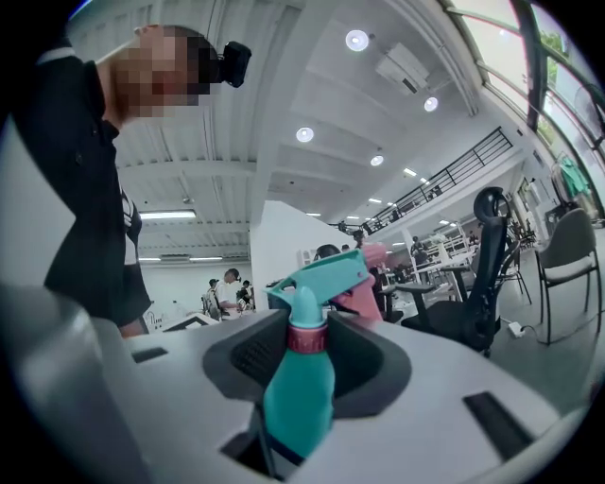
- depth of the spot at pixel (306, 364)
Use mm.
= 72
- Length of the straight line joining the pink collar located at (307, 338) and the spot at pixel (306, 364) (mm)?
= 19
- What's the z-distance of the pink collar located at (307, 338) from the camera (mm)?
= 74
